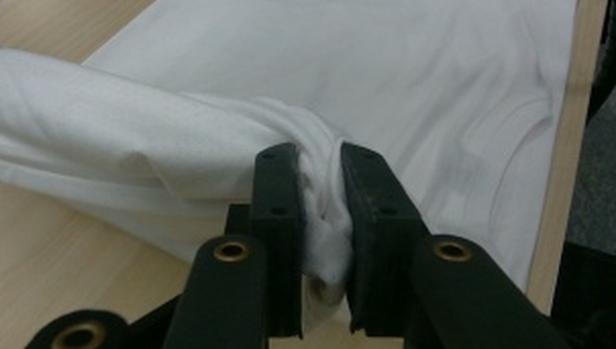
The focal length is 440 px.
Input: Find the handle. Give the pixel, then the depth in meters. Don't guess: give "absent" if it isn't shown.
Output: absent
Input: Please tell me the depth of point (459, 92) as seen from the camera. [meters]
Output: 0.285 m
